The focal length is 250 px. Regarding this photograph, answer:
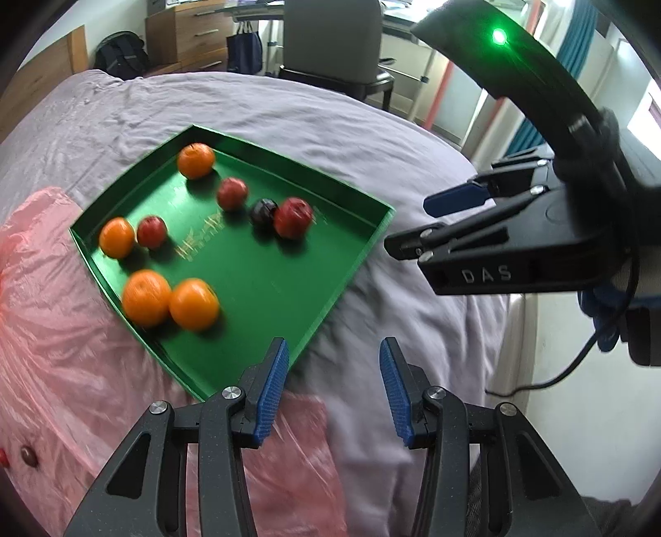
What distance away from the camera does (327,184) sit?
0.793 feet

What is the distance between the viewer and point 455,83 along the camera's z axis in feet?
5.009

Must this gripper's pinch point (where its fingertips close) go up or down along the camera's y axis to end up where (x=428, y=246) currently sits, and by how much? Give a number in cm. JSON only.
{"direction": "up", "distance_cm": 5.0}

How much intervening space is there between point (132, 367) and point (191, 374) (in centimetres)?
5.7

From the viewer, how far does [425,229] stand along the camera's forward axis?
0.132m

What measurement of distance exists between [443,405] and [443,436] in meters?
0.014

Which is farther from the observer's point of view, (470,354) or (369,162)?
(369,162)

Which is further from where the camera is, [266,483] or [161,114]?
[161,114]

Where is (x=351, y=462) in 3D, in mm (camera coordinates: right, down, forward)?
(13, 126, 140)

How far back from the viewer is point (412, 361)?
0.180 metres

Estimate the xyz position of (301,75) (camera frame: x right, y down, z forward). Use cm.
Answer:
(-12.2, -82.0, 78.0)

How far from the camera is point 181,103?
347mm

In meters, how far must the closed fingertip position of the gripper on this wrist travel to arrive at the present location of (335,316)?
0.067

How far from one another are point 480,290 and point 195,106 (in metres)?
0.514

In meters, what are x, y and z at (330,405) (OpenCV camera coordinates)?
(-0.001, 0.088, 0.161)

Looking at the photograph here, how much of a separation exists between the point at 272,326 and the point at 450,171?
0.313 meters

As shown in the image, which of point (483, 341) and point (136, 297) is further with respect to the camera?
point (483, 341)

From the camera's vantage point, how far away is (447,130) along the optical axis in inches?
77.19

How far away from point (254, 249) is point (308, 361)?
109mm

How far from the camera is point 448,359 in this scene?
7.58 inches

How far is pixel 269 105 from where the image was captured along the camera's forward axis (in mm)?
340

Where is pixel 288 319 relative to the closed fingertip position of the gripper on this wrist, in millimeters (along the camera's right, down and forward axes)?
(-33, -3, 62)

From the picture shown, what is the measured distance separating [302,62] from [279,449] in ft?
3.783

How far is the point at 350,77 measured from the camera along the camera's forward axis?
29.06 inches

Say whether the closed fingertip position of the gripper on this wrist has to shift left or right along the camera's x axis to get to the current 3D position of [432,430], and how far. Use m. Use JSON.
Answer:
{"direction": "right", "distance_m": 0.030}

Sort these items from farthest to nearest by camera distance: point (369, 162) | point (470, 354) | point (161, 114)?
point (161, 114) > point (369, 162) > point (470, 354)

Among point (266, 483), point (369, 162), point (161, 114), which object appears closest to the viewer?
point (266, 483)
